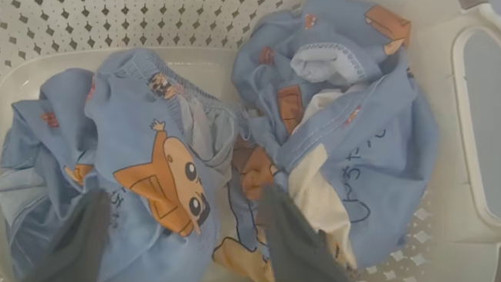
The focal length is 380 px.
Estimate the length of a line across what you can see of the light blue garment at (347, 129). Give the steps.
Physical size ≈ 15.6 cm
Endpoints: (282, 11), (405, 232)
Size in the image = √((405 − 282)² + (232 − 11)²) = 253 px
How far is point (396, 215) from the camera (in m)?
0.202
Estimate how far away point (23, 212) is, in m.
0.222
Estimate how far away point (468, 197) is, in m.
0.199
